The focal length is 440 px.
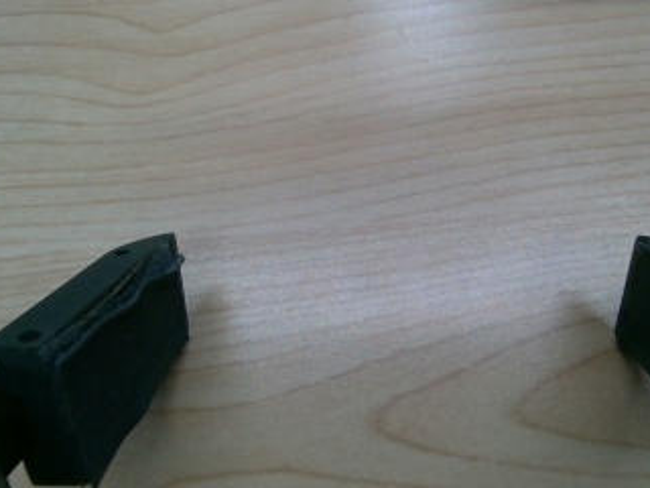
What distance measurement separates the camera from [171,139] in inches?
4.69

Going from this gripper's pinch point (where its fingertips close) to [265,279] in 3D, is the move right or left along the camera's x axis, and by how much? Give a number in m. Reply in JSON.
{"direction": "left", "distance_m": 0.031}

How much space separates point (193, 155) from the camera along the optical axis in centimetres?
11.7

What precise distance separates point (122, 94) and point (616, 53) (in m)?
0.142

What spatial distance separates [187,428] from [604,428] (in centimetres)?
8.3

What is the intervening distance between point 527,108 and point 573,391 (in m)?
0.073

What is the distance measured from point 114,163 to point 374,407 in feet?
0.290

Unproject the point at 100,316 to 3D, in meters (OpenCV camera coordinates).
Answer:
(-0.032, 0.010, 0.065)

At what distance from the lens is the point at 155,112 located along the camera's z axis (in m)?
0.123

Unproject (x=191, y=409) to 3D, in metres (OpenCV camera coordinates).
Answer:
(-0.027, 0.034, 0.091)

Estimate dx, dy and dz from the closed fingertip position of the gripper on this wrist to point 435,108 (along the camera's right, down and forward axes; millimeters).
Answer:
(12, -39, 7)

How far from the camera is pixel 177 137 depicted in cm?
11.9

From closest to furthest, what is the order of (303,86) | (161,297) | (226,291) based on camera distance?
(161,297), (226,291), (303,86)

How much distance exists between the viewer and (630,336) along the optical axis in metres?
0.083

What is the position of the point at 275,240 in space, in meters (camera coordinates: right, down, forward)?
(-0.012, -0.001, 0.105)

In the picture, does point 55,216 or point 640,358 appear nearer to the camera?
point 640,358

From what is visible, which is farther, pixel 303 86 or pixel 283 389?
pixel 303 86

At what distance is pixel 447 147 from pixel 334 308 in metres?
0.051

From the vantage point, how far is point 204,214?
109 mm

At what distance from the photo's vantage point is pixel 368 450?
0.279 ft

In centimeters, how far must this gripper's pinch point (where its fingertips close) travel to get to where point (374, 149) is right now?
2.7

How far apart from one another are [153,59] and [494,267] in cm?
11.2

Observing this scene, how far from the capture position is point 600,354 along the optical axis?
0.290ft

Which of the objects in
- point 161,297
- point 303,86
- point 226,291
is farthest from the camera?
point 303,86

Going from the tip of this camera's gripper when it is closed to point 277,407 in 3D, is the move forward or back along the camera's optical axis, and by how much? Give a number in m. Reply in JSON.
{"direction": "back", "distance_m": 0.021}

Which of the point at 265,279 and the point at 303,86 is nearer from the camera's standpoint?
the point at 265,279

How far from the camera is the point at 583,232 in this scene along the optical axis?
10.0 cm
